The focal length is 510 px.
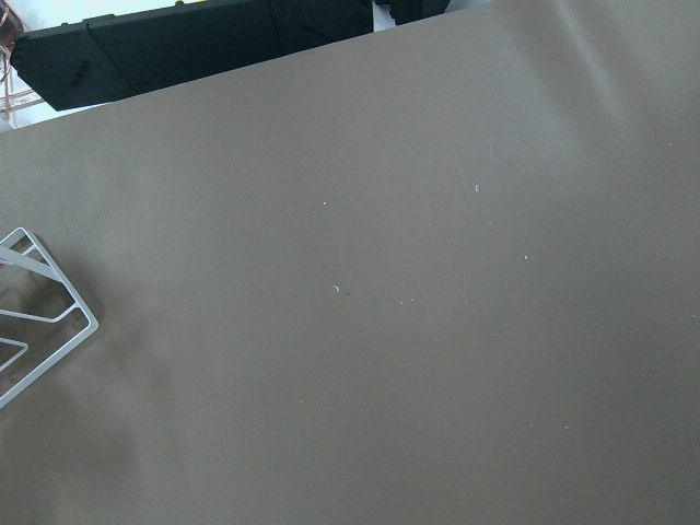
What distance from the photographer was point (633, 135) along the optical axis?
0.494m

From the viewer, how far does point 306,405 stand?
443 mm

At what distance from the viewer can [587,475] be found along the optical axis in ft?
1.357

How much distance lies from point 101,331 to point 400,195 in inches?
12.21

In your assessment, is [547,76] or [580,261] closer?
[580,261]

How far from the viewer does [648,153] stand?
1.600 ft

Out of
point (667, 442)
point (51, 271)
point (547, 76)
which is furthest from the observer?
point (547, 76)

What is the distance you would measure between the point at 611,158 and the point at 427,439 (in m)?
0.318

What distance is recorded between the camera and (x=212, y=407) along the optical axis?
1.470 ft

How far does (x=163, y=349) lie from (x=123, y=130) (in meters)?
0.238

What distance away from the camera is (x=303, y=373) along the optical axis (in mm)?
451

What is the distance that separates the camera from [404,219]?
1.592 ft

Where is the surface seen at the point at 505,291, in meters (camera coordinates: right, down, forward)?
(0.140, 0.023, 0.460)

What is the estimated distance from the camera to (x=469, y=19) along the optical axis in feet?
1.784

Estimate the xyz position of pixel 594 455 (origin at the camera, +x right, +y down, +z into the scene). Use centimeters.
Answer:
(20.1, 15.6, 41.7)

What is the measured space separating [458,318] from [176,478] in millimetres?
280

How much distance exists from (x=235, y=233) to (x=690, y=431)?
433mm

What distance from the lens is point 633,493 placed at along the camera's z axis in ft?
1.337

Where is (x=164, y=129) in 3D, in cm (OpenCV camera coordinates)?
(-19.4, -14.2, 53.0)

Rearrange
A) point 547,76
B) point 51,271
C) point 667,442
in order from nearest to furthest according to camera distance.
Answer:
point 667,442
point 51,271
point 547,76

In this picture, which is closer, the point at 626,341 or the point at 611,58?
the point at 626,341

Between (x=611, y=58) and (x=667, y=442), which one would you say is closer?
(x=667, y=442)

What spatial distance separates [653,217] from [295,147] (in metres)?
0.347
